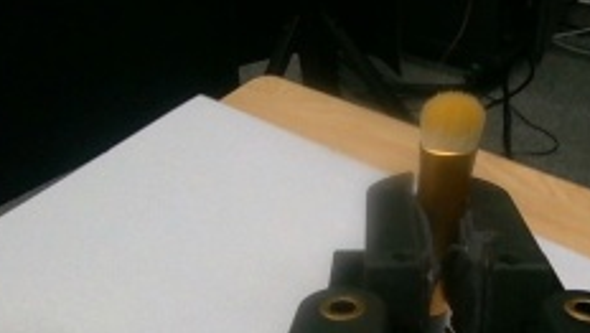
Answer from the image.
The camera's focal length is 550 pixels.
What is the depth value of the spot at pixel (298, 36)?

Roughly 158.0 cm.

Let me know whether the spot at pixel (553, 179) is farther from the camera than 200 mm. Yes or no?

Yes.

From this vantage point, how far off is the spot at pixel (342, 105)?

Roughly 63.4 cm.

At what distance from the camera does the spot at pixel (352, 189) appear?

Roughly 49.2 cm.

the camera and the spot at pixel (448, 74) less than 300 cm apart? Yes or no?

Yes.

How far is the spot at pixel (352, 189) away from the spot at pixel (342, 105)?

Roughly 16.8 cm.

